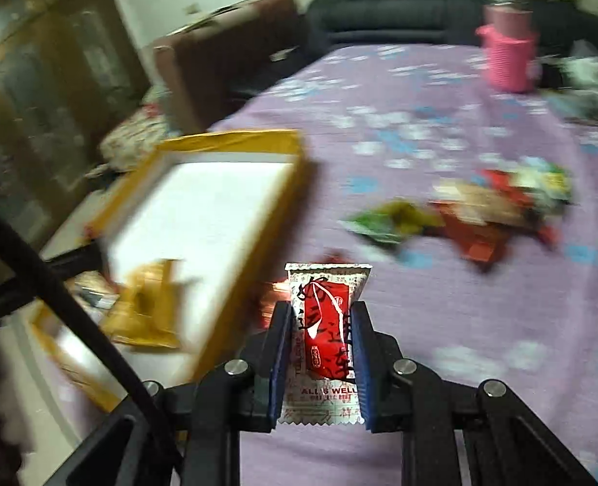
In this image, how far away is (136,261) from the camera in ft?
0.967

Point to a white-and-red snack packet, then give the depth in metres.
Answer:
[325, 326], 0.114 metres

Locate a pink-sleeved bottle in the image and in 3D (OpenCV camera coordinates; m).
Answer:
(509, 55), at (0.307, -0.278, 0.293)

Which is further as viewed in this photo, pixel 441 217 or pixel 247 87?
pixel 247 87

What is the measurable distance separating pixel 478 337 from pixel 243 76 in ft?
5.159

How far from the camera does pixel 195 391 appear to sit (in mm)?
72

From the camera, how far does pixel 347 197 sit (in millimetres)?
284

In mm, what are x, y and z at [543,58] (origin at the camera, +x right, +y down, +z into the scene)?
(402, -307, 298)

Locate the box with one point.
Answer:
(231, 140)

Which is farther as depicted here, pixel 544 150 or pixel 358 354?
pixel 544 150

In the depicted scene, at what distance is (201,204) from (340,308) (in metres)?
0.259

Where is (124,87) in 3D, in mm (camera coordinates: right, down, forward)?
(-1861, -1591, 2439)

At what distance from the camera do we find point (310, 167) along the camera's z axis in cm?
32.9

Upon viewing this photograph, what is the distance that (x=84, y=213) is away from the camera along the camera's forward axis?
218.2 cm

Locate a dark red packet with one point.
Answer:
(270, 293)

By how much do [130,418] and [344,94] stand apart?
492mm

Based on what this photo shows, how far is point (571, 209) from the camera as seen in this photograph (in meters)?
0.193

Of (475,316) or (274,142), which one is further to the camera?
(274,142)

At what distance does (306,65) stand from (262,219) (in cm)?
146.4

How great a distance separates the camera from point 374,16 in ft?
3.652

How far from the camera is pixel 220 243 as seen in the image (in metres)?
0.284
